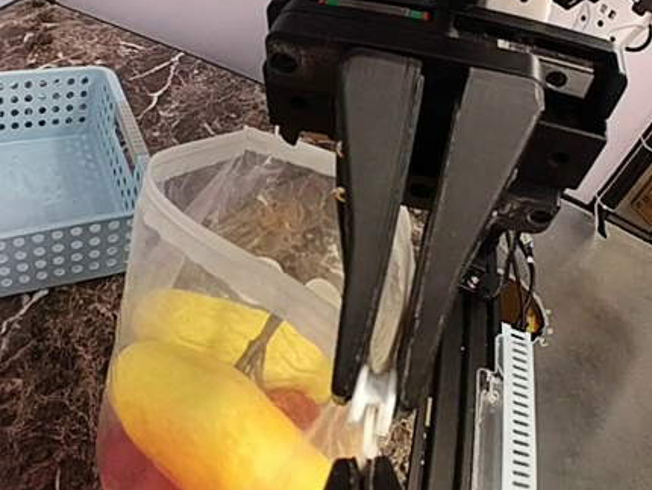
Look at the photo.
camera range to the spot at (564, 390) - 0.496 m
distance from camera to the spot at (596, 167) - 0.735 m
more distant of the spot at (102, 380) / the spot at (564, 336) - the spot at (564, 336)
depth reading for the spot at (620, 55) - 0.120 m
